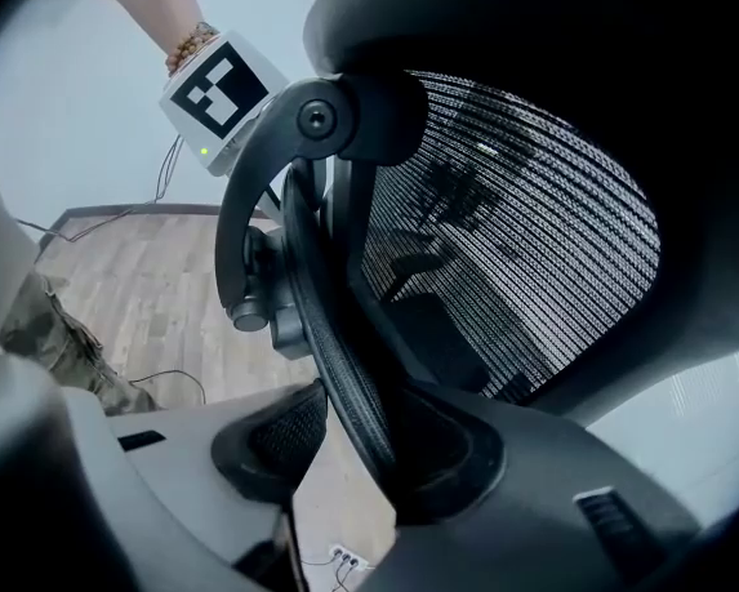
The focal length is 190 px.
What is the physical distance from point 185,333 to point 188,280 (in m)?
0.35

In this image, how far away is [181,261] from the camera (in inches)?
35.90

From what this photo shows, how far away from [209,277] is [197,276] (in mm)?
75

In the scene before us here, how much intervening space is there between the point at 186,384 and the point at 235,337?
1.056 feet

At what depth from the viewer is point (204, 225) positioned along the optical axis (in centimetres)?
116.7

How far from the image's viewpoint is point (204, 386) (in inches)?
25.34

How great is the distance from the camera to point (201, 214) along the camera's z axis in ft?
3.98

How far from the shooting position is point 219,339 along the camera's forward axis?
0.80 meters

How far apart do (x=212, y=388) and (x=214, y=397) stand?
4.2cm

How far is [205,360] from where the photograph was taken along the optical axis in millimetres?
706

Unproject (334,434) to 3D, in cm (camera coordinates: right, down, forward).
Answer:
(-14.6, 61.7, 76.9)

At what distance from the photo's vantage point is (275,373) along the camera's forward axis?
32.73 inches

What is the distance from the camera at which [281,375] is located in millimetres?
838

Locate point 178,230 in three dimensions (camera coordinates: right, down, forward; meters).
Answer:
(-1.419, -0.469, 1.023)

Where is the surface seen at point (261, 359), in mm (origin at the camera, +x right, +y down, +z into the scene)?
(-515, 312, 841)

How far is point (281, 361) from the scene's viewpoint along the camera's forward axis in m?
0.88
